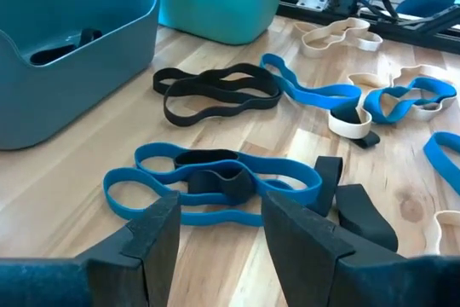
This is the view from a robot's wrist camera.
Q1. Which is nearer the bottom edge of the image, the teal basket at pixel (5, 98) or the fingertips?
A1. The fingertips are nearer the bottom of the image than the teal basket at pixel (5, 98).

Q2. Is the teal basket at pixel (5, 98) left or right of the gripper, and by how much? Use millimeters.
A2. The horizontal offset in the image from the tool tip to the teal basket at pixel (5, 98) is 155 millimeters to the left.

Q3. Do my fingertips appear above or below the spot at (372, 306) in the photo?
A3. The fingertips appear above the spot at (372, 306) in the photo.

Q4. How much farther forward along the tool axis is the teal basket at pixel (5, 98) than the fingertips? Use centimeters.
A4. The remaining forward travel before the fingers are even with the teal basket at pixel (5, 98) is 10.9 centimeters.

